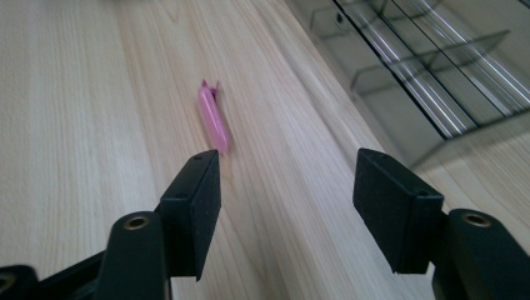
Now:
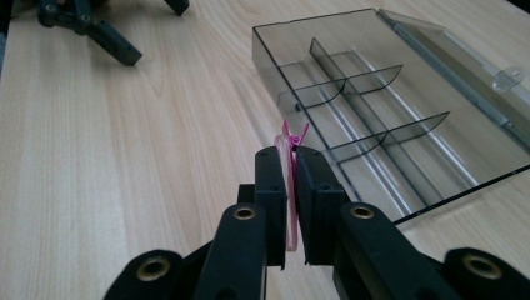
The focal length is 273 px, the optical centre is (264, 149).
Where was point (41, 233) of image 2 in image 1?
[58, 158]
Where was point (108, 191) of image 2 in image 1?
[126, 118]
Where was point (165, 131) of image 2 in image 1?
[185, 57]
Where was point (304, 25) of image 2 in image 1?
out of view
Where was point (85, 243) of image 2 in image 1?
[106, 168]
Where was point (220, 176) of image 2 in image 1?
[249, 103]
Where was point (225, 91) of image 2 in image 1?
[248, 17]
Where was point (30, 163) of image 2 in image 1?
[39, 89]
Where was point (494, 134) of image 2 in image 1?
out of view
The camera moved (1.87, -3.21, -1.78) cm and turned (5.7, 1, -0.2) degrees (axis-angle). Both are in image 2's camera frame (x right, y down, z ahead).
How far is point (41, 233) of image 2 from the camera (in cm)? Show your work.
Same point in image 1: (58, 158)
Lens distortion: small
Without the rotation = (58, 158) rotated by (-5.7, -1, 0.2) degrees = (49, 185)
Shift in y = 185 - 233 = -48 px
Pixels from centre = 185 - 149 = 36 px
Depth = (focal length * move down - pixels from centre * move ahead) / shift = (273 * (-3.21) - 36 * (-1.78)) / (-48) = (-876.33 - (-64.08)) / (-48) = -812.25 / (-48) = 16.9 cm
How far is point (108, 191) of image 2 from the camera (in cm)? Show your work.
Same point in image 1: (126, 118)
Lens distortion: small
Without the rotation = (126, 118) rotated by (-5.7, -1, 0.2) degrees = (121, 145)
Shift in y = 145 - 191 = -46 px
Pixels from centre = 145 - 149 = -4 px
Depth = (focal length * move down - pixels from centre * move ahead) / shift = (273 * (-3.21) - (-4) * (-1.78)) / (-46) = (-876.33 - 7.12) / (-46) = -883.45 / (-46) = 19.2 cm
